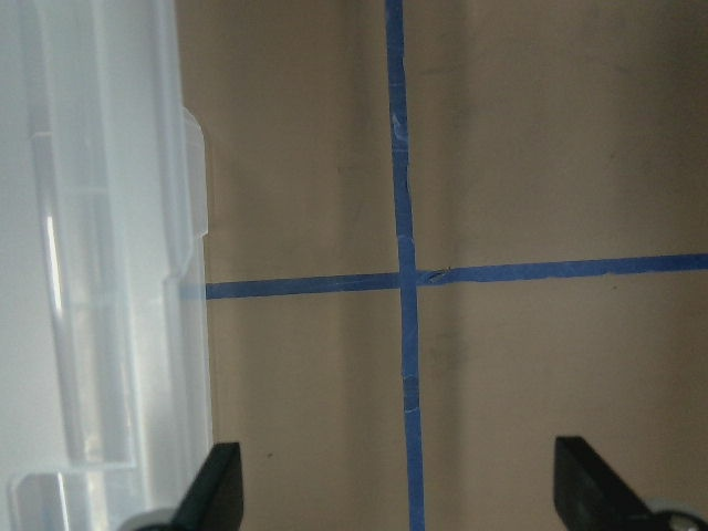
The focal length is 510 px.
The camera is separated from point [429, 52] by 29.4 cm.
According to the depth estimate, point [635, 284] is 31.5 cm from the camera.
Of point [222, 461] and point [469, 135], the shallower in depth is point [222, 461].
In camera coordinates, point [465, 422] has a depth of 32.8 cm.
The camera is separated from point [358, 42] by 29.3 cm.
